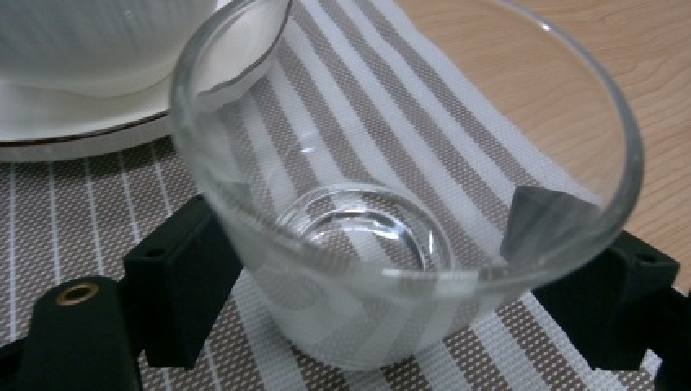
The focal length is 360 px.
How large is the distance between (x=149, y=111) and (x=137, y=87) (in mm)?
11

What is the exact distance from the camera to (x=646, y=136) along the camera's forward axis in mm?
182

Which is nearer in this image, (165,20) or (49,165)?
(165,20)

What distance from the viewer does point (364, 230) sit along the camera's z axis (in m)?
0.125

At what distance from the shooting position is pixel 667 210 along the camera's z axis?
0.156m

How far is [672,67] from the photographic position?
0.719 ft

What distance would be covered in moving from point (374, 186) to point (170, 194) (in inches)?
3.17

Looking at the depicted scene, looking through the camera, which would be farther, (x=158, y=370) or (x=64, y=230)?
(x=64, y=230)

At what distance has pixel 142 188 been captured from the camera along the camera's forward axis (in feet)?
0.461

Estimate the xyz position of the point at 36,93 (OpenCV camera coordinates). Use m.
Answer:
(-0.142, -0.047, 0.162)

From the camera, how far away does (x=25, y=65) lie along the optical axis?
0.111 metres

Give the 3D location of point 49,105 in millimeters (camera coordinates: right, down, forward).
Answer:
(-133, -41, 158)

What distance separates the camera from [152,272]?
6.2 centimetres

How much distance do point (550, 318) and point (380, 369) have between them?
6.4 centimetres

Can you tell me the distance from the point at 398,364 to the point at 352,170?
0.071 metres

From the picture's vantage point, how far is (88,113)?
0.155 m
